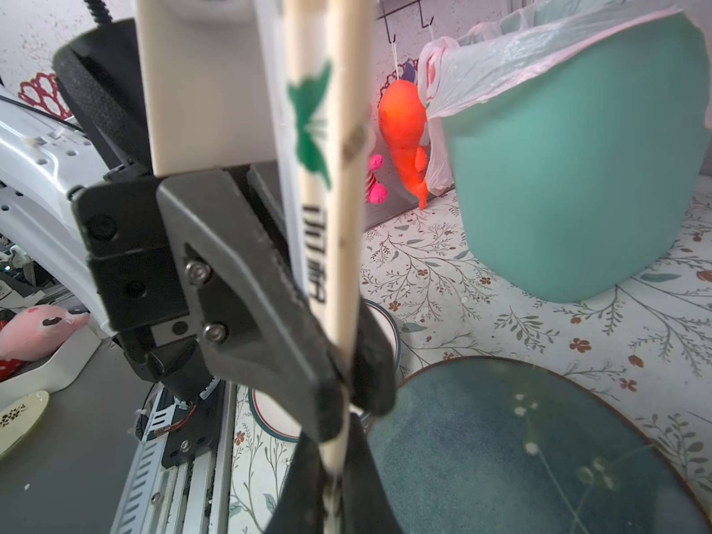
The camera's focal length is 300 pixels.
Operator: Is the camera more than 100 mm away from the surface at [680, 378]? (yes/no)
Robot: Yes.
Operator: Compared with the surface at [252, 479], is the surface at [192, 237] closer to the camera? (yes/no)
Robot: Yes.
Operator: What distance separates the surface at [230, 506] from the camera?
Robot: 293 mm.
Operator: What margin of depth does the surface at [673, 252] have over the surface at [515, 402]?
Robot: 91 mm.
